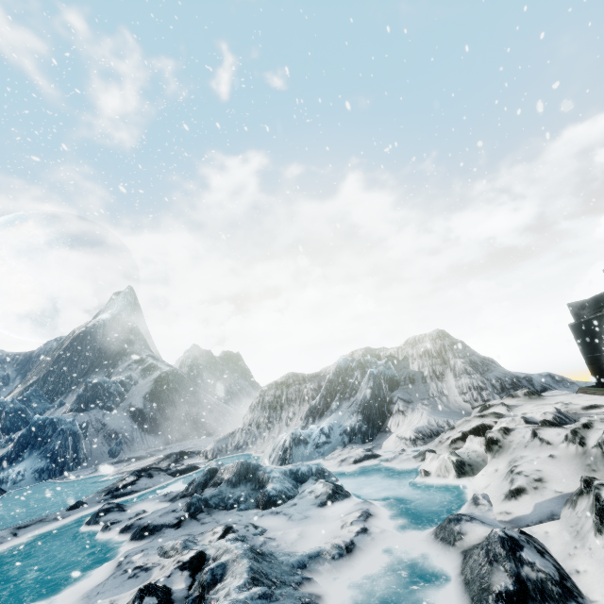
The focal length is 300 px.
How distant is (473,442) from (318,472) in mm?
4985

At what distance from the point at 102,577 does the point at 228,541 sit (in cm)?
299

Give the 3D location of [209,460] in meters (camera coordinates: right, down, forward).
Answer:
(-6.18, 10.50, 20.06)

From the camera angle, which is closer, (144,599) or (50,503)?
(144,599)

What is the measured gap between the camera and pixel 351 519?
6707 millimetres

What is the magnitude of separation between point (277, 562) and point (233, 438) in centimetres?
1916

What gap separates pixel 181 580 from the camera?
16.9ft

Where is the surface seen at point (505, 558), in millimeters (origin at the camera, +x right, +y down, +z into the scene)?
(2636, 3321, 3914)

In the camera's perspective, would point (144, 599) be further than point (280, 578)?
No

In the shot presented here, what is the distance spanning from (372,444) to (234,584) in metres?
11.6

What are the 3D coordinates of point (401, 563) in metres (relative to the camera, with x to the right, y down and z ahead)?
(1.75, 4.59, 5.29)

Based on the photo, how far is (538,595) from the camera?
3516 millimetres

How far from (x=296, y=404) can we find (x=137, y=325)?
54.3m

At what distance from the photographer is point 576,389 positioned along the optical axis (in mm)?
16734

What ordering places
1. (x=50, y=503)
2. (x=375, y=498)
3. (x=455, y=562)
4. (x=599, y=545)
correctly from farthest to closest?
(x=50, y=503), (x=375, y=498), (x=455, y=562), (x=599, y=545)

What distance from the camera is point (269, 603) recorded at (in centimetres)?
404

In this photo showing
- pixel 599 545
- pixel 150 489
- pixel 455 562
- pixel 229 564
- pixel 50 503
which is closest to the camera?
pixel 599 545

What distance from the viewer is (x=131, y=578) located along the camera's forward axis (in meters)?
5.81

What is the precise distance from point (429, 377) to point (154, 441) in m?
33.0

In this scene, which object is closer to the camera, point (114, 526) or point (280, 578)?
point (280, 578)

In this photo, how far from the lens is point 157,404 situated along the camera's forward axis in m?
40.9

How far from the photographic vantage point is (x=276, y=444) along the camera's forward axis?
16031 mm

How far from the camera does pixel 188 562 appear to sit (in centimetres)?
552
